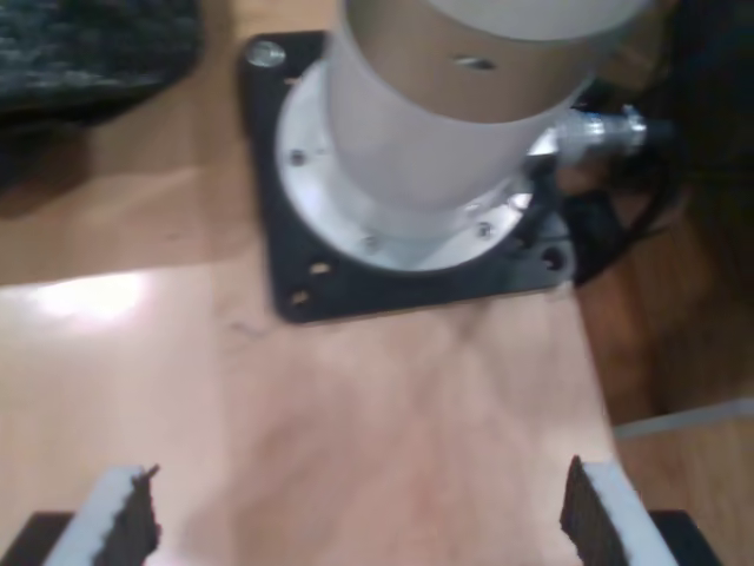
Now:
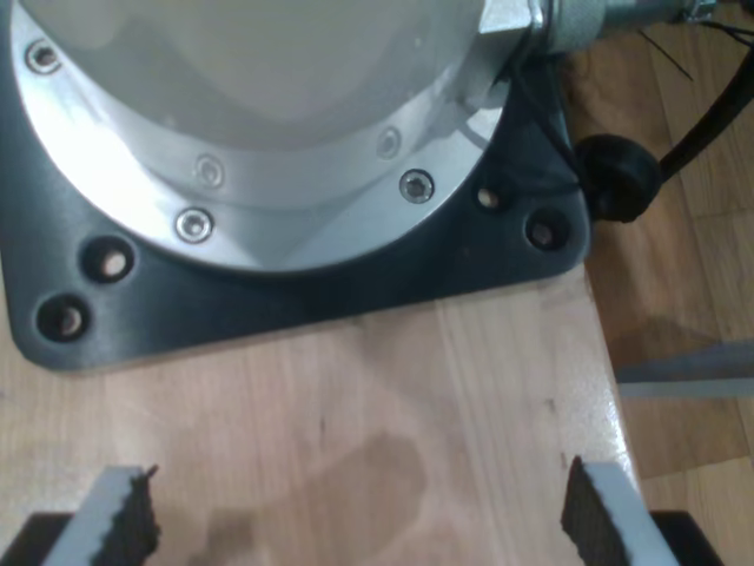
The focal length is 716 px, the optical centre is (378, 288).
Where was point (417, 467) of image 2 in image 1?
[482, 386]
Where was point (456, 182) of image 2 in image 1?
[505, 230]
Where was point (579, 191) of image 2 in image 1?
[570, 239]
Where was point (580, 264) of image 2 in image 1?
[569, 279]
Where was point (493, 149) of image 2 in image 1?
[525, 214]
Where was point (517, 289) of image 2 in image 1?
[535, 292]
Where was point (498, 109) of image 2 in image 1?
[529, 193]
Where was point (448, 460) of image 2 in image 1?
[499, 383]
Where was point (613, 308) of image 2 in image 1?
hidden
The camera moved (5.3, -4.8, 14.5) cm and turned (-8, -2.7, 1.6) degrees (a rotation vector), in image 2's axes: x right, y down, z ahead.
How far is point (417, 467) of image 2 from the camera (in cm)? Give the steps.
Match in image 1: (482, 386)
Lens distortion: small
With the camera's turn undone = (482, 386) rotated by (8, 2.7, -1.6) degrees = (517, 282)
Parallax in y = 282 − 467 = -185 px
Pixels from centre = 282 − 288 = -6 px
Depth = (focal length × move down − pixels from centre × move ahead) / parallax = (716 × (-4.8) − (-6) × 14.5) / (-185) = (-3436.8 − (-87)) / (-185) = -3349.8 / (-185) = 18.1 cm
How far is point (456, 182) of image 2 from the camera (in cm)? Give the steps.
Match in image 1: (505, 230)
Lens distortion: small
With the camera's turn undone = (505, 230) rotated by (8, 2.7, -1.6) degrees = (540, 122)
Parallax in x = 540 − 456 = 84 px
Pixels from centre = 540 − 378 = 162 px
Depth = (focal length × move right − pixels from centre × move ahead) / parallax = (716 × 5.3 − 162 × 14.5) / 84 = (3794.8 − 2349) / 84 = 1445.8 / 84 = 17.2 cm
